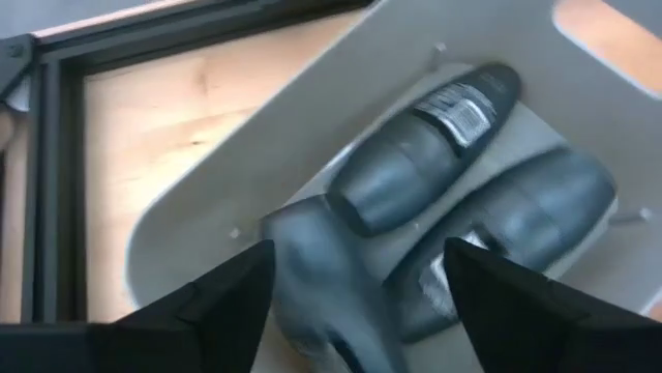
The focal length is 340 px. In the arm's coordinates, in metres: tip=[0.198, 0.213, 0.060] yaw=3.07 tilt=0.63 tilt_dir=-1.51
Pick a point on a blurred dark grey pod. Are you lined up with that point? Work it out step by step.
Blurred dark grey pod: pixel (316, 271)
Where the gripper would land if lowered straight down: (365, 255)
Error right in the image: about -0.019 m
Error up in the image: about -0.007 m
Image right, in the arm's axes = (cos(yaw), sin(yaw)) = (cos(3.07), sin(3.07)) = (-0.997, 0.072)
Image up, in the arm's axes = (-sin(yaw), cos(yaw)) = (-0.072, -0.997)
Move = error right * image right + error up * image up = -0.019 * (-0.997, 0.072) + (-0.007) * (-0.072, -0.997) = (0.019, 0.006) m
Target = tip + move = (0.198, 0.213) + (0.019, 0.006) = (0.217, 0.219) m
Length of the move = sqrt(0.019^2 + 0.006^2) = 0.01992 m
Lined up (within 0.02 m)? 0.01992 < 0.02, so yes
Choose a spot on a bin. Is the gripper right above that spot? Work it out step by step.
Bin: pixel (208, 208)
Where the gripper would land if lowered straight down: (365, 255)
Error right in the image: about -0.057 m
Error up in the image: about 0.016 m
Image right, in the arm's axes = (cos(yaw), sin(yaw)) = (cos(3.07), sin(3.07)) = (-0.997, 0.072)
Image up, in the arm's axes = (-sin(yaw), cos(yaw)) = (-0.072, -0.997)
Move = error right * image right + error up * image up = -0.057 * (-0.997, 0.072) + 0.016 * (-0.072, -0.997) = (0.056, -0.020) m
Target = tip + move = (0.198, 0.213) + (0.056, -0.020) = (0.254, 0.193) m
Length of the move = sqrt(0.056^2 + (-0.020)^2) = 0.059 m
Lined up (within 0.02 m)? 0.059 >= 0.02, so no
